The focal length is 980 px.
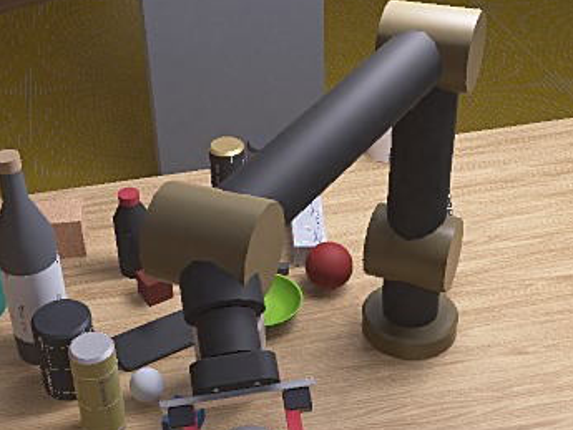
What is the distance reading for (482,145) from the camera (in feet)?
5.548

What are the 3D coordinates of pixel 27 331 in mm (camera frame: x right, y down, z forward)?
(-331, 149, 1240)

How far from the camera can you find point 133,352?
4.197ft

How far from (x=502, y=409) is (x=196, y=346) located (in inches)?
14.58

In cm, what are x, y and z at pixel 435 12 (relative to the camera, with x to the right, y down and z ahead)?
(16.1, -21.9, 107.4)

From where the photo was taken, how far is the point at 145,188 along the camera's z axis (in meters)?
1.608

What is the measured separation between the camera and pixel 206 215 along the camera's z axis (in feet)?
2.772

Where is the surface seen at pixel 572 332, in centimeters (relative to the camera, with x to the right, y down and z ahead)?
(36.6, 15.1, 131.2)

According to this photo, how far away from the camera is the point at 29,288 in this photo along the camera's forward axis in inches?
47.16

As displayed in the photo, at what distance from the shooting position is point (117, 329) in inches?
52.31

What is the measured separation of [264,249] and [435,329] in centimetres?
46.7

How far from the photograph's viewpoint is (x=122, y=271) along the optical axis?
142.1 cm

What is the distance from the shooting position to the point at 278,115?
2.786 metres

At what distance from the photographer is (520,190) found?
158.0 cm
